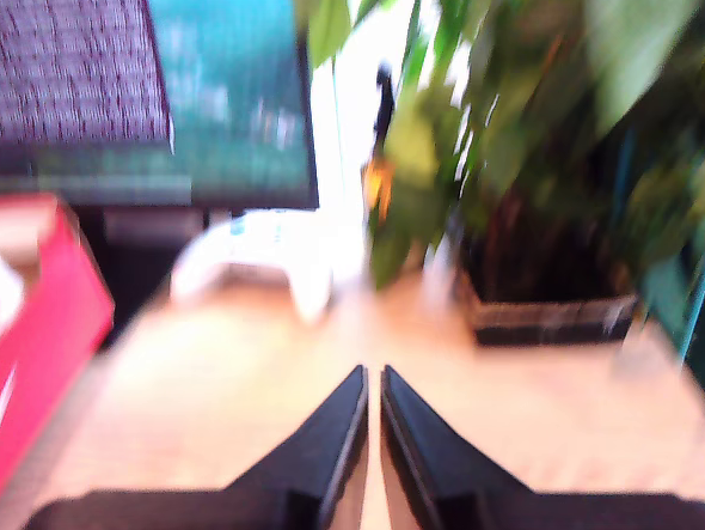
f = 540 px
the red shoebox located at [28, 324] distance from viewpoint: 15 inches
camera range to the surface at [275, 522]: 2 inches
depth separation the surface at [18, 483] to the surface at [636, 324]: 3 inches
farther item, the surface at [476, 403] vs the surface at [517, 250]: the surface at [517, 250]
nearer of the surface at [472, 454] and the surface at [224, 42]: the surface at [472, 454]
